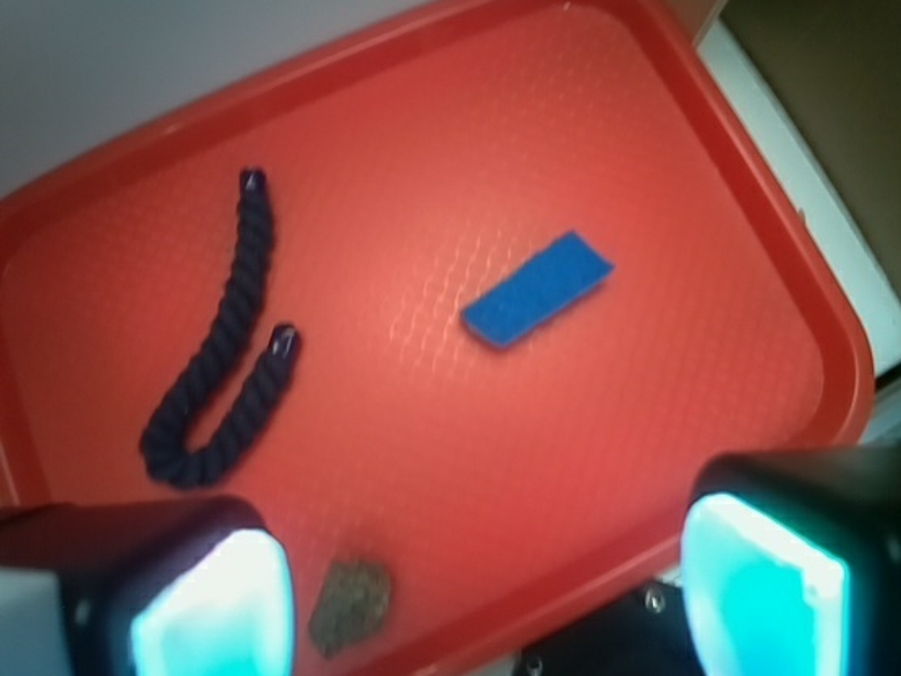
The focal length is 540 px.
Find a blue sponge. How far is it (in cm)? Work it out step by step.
Pixel: (563, 269)
Edges: (476, 333), (594, 250)
Apparent size = √((594 - 476)² + (333 - 250)²) = 144 px
Physical size ≈ 7.1 cm
Depth = focal length × physical size / apparent size = 540 × 7.1 / 144 = 26.6 cm
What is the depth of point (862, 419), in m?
0.253
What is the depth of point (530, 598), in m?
0.237
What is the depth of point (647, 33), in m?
0.291
